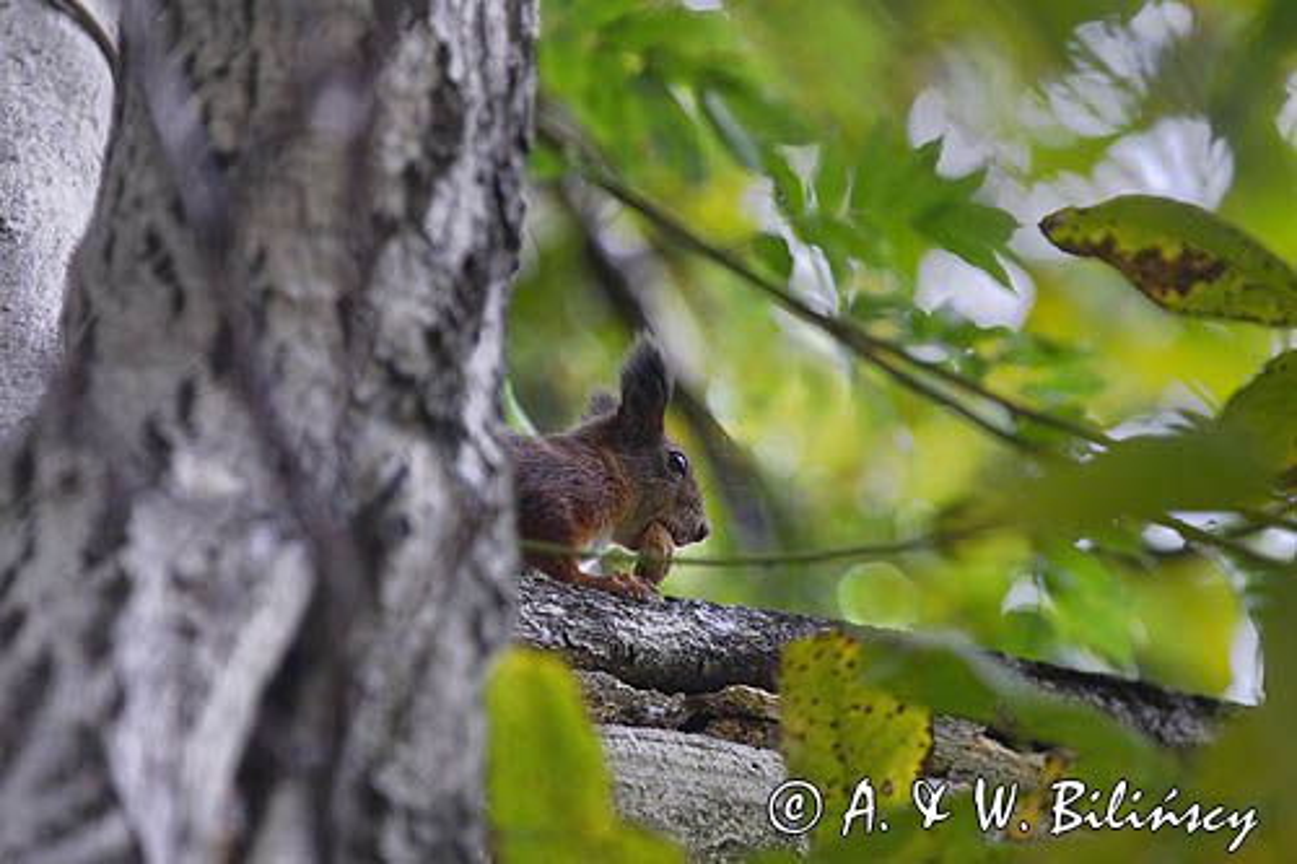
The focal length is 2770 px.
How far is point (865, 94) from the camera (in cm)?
228.4
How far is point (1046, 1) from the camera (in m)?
1.30
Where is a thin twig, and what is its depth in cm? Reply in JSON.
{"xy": [815, 317], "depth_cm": 165.7}
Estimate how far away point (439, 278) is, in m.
1.00
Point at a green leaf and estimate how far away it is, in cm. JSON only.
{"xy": [1137, 483], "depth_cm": 93.3}
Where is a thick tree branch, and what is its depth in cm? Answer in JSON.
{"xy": [758, 644], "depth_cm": 145.7}
